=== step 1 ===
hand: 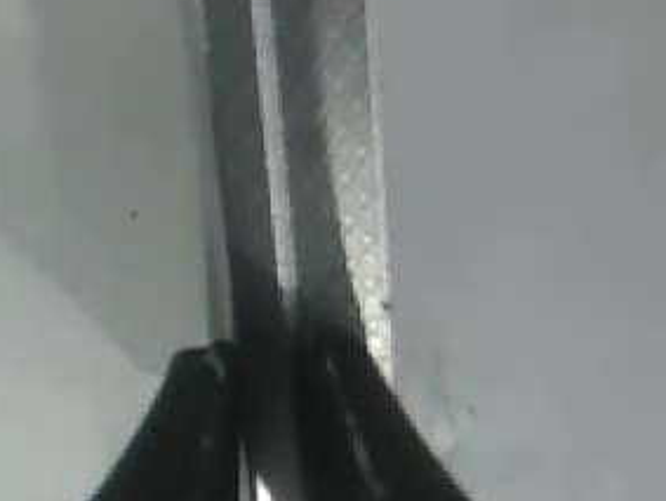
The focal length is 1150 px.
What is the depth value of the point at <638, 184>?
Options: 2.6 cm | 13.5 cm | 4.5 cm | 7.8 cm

13.5 cm

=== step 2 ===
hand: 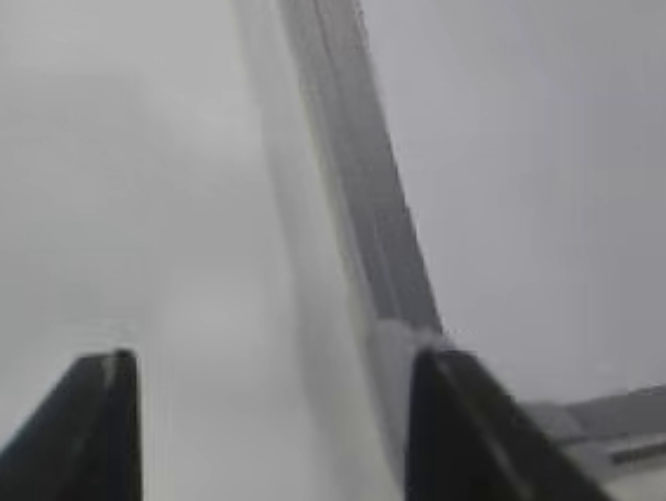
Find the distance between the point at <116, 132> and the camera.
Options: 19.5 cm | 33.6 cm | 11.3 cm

33.6 cm

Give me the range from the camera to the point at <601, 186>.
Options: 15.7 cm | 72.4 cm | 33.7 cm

33.7 cm

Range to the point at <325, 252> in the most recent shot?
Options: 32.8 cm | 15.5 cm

32.8 cm

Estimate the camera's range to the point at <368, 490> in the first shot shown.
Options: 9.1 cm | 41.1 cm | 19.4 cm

9.1 cm

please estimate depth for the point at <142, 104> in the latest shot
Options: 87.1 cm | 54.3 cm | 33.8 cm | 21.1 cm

33.8 cm

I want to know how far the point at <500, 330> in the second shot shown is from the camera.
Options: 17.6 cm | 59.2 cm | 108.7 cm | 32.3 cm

32.3 cm

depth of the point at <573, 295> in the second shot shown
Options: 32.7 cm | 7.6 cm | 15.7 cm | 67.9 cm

32.7 cm

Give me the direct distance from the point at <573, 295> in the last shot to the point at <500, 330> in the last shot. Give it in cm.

2.3 cm

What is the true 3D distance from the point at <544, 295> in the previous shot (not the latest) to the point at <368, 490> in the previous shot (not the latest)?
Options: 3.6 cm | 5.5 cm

5.5 cm

